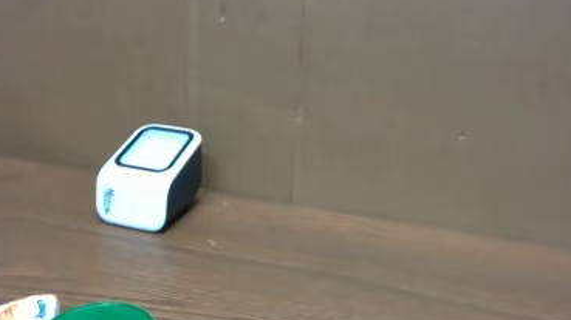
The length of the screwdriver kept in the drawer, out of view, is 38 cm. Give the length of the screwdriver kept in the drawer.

The screwdriver is 38 cm long.

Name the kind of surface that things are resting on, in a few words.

A brown wood-look surface

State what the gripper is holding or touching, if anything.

No gripper can be clearly seen in the photo, and nothing appears to be held.

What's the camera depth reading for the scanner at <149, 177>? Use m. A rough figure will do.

about 0.55m

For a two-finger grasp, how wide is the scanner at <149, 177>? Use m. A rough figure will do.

about 0.11m

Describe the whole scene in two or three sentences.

A small white and dark device with a rounded, sloped body and a pale square panel on top sits on a brown wood-look surface, near a plain grey-brown wall or panel. At the bottom left edge, part of a green object and part of a white and orange item with blue lettering are visible. The rest of the surface is mostly empty.

